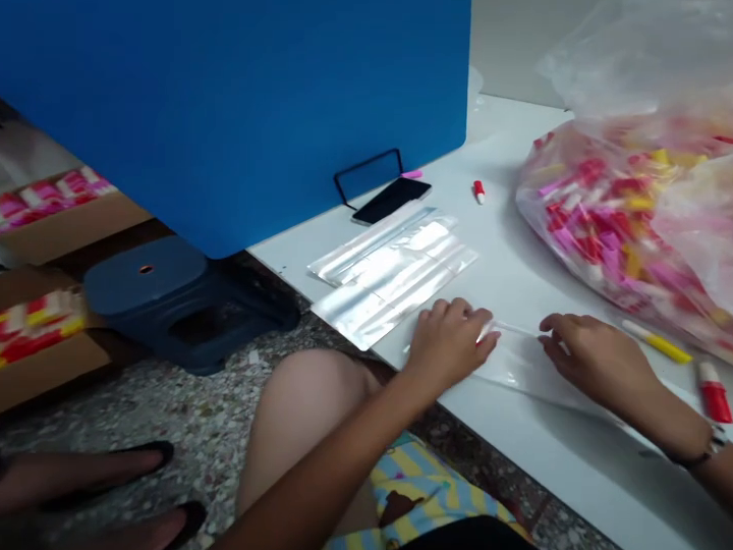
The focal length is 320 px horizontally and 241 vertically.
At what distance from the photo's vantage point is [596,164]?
0.348 metres

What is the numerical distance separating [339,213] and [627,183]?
1.446 feet

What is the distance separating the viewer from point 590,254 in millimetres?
344

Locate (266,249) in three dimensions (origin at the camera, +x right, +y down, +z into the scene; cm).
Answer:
(-16.2, -6.0, 56.8)

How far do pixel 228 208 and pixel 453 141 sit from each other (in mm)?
466

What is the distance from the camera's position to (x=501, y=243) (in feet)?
1.553

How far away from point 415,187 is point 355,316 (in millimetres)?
353

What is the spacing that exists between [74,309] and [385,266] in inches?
43.47

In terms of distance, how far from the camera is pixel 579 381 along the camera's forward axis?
26.0cm

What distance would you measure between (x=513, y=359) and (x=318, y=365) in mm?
223

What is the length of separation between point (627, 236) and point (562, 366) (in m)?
0.198

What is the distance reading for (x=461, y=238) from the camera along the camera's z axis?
492 mm

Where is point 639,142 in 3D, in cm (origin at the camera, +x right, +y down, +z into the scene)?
(36.3, -23.3, 34.9)

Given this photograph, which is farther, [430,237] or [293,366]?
[430,237]

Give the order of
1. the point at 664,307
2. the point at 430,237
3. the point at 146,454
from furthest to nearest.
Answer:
1. the point at 146,454
2. the point at 430,237
3. the point at 664,307

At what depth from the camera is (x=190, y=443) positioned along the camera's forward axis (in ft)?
3.486

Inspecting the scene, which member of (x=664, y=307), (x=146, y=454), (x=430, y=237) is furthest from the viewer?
(x=146, y=454)

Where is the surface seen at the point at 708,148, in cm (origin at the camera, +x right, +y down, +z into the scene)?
(39.0, -19.0, 28.6)

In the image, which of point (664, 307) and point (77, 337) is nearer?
point (664, 307)

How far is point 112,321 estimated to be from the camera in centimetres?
92.9

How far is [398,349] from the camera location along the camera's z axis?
0.401 meters

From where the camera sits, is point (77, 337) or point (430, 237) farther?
point (77, 337)

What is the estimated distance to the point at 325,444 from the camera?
0.307 metres
